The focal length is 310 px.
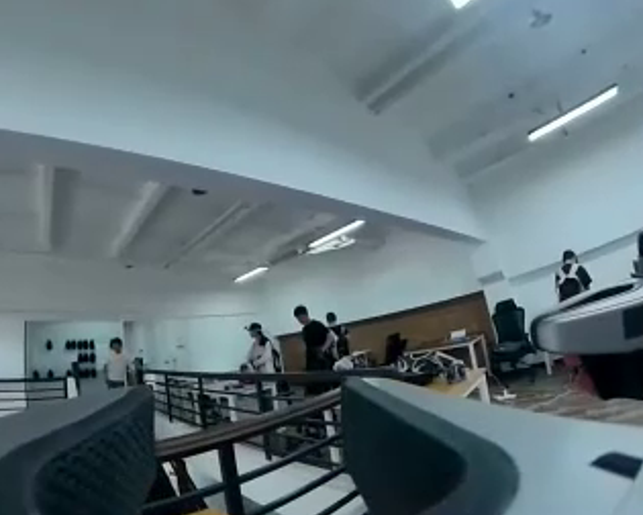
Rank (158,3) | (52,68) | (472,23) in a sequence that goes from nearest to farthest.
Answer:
(52,68) → (158,3) → (472,23)

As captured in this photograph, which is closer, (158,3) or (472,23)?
(158,3)

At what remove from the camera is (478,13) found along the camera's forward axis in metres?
2.318

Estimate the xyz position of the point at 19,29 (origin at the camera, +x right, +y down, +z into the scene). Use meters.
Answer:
(-1.379, -1.117, 0.795)

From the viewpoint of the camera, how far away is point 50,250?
462.7cm

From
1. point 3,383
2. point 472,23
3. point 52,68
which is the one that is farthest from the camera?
point 3,383

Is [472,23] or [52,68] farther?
[472,23]

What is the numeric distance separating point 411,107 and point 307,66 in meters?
1.616

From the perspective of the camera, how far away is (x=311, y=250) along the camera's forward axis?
613.8 cm

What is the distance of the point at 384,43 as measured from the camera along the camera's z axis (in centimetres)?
261.9

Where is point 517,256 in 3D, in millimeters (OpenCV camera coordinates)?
(3302, 13, 5037)

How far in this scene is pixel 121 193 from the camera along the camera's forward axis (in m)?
3.807

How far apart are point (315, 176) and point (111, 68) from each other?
4.647 feet

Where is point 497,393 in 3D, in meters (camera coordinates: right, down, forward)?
(2.600, 1.944, 4.250)

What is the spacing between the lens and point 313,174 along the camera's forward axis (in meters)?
2.072

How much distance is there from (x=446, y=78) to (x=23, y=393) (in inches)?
344.51

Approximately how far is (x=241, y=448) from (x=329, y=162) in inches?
126.81

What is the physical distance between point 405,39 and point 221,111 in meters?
2.111

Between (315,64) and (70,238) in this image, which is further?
(70,238)

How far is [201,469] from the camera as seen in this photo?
3.610 meters

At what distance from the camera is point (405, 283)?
624.8cm

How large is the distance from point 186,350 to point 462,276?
5.927 m

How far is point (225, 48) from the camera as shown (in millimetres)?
1838
